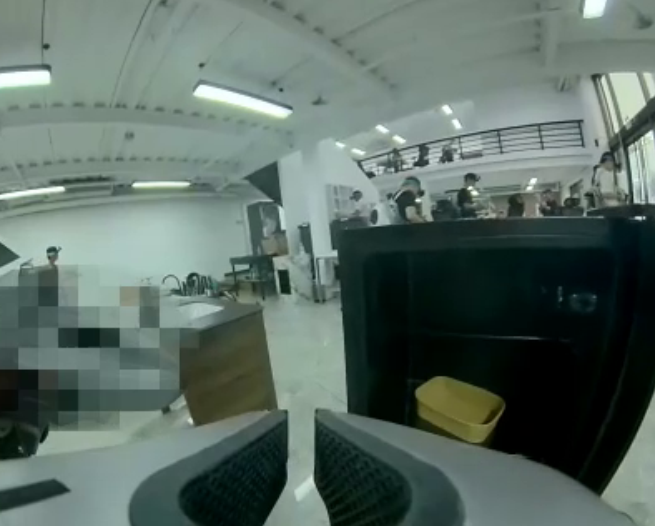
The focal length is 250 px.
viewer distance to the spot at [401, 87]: 2.9 metres
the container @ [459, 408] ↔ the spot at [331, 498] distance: 0.5 metres
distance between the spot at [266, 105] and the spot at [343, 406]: 2.9 metres
